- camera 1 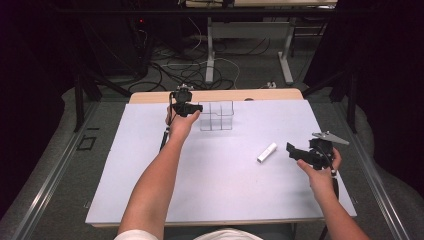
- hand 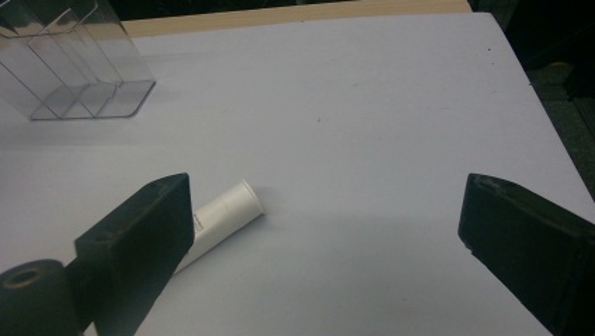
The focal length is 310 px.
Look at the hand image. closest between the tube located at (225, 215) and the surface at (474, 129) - the tube located at (225, 215)
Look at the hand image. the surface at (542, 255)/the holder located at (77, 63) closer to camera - the surface at (542, 255)
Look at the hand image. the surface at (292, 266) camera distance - 17.6 cm
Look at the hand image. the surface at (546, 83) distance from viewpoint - 112.9 cm
